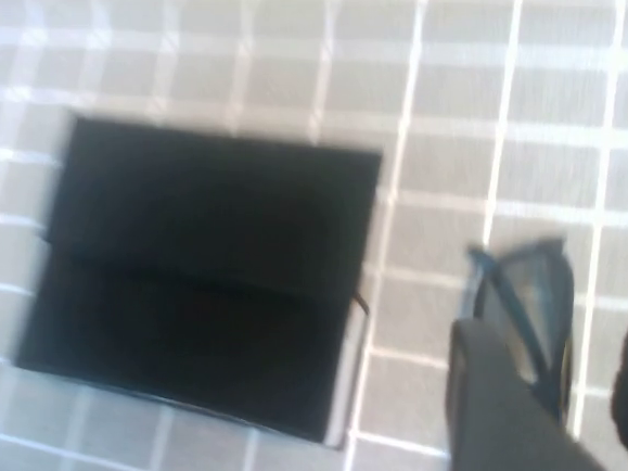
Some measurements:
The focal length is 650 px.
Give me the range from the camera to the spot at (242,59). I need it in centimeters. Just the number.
39.0
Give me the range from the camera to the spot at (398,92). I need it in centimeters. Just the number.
36.0
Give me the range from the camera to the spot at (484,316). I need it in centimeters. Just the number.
31.6
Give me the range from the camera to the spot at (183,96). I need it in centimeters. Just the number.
39.3
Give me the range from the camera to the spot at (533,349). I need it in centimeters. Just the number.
30.6
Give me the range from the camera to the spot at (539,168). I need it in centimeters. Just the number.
33.1
